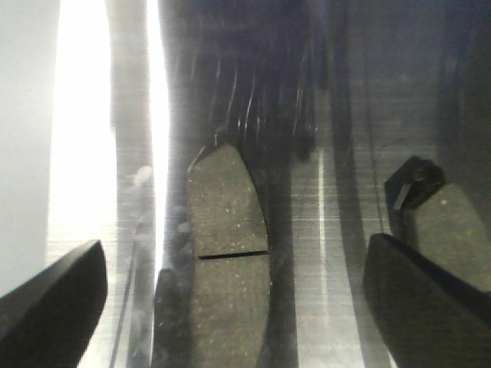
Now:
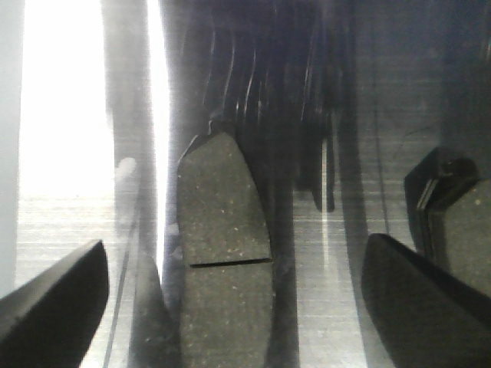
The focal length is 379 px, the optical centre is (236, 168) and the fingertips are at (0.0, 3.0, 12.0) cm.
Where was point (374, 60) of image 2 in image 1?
[355, 84]
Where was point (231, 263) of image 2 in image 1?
[234, 255]
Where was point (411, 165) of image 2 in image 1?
[389, 171]
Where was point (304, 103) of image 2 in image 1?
[296, 120]
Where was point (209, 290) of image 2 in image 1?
[216, 278]
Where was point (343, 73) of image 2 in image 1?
[328, 95]
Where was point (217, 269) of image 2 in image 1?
[222, 260]
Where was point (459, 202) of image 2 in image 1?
[428, 203]
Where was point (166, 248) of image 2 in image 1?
[178, 244]
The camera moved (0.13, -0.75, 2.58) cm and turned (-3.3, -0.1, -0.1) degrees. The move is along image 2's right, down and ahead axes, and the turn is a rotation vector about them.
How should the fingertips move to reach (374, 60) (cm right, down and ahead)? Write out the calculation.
Match in image 1: (355, 84)
Lens distortion: small
Without the rotation = (355, 84) rotated by (3.3, 0.1, 0.1) degrees = (358, 61)
Disparity in x = 358 - 374 = -16 px
Pixels from centre = 358 - 236 = 122 px
Depth = (focal length * move right - pixels from centre * move ahead) / disparity = (379 * 0.13 - 122 * 2.58) / (-16) = (49.27 - 314.76) / (-16) = -265.49 / (-16) = 16.6 cm
Right of the camera = (x - centre x) * depth / focal length = (374 - 236) * 16.6 / 379 = 6.0 cm
Down from the camera = (y - centre y) * depth / focal length = (60 - 168) * 16.6 / 379 = -4.7 cm
Offset = (right, down, depth) - fingertips = (6.0, -4.7, 16.6) - (0.0, 3.0, 12.0) = (6.0, -7.7, 4.6) cm
Is that point where the fingertips would close? no
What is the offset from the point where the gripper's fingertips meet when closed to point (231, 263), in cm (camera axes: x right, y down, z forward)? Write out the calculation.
Match in image 1: (234, 255)
Lens distortion: small
Without the rotation = (234, 255) rotated by (3.3, 0.1, 0.1) degrees = (235, 232)
Disparity in y = 232 - 263 = -31 px
Pixels from centre = 232 - 168 = 64 px
Depth = (focal length * move down - pixels from centre * move ahead) / disparity = (379 * (-0.75) - 64 * 2.58) / (-31) = (-284.25 - 165.12) / (-31) = -449.37 / (-31) = 14.5 cm
Right of the camera = (x - centre x) * depth / focal length = (231 - 236) * 14.5 / 379 = -0.2 cm
Down from the camera = (y - centre y) * depth / focal length = (263 - 168) * 14.5 / 379 = 3.6 cm
Offset = (right, down, depth) - fingertips = (-0.2, 3.6, 14.5) - (0.0, 3.0, 12.0) = (-0.2, 0.6, 2.5) cm
Is that point where the fingertips would close? no
